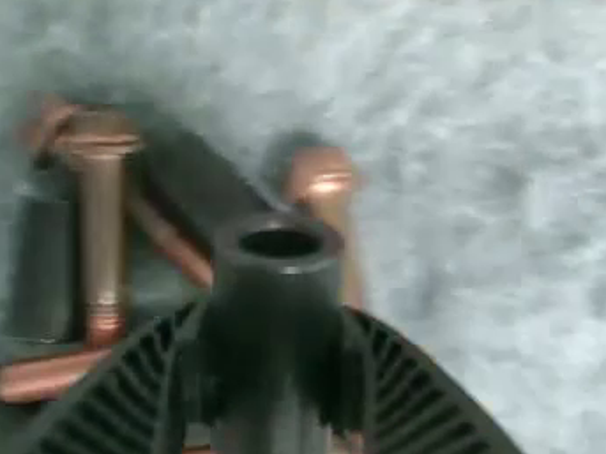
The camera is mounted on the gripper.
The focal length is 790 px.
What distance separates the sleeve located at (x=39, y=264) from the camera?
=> 198 millimeters
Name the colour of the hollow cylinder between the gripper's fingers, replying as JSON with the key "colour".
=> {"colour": "black"}
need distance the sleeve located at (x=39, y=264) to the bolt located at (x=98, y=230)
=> 17 millimeters
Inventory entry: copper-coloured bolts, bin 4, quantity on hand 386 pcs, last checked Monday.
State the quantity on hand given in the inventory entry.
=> 386 pcs
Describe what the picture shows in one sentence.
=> A gripper with ribbed fingers holds a dark hollow cylinder above a pale grey surface where copper-coloured bolts and other dark pieces lie in a pile.
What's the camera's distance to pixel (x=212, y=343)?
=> 121 millimeters
